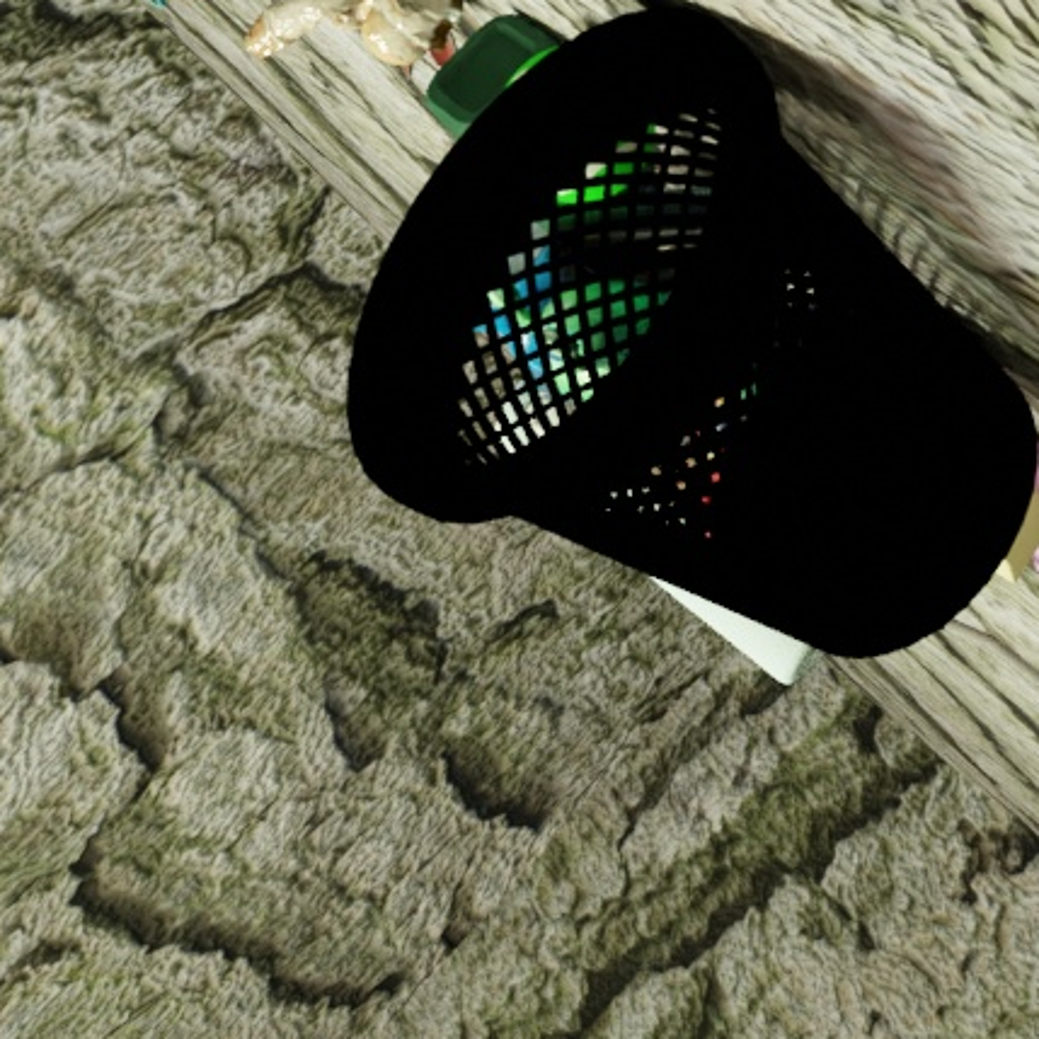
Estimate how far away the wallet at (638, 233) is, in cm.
98.9
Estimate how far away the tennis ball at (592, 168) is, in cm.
92.1
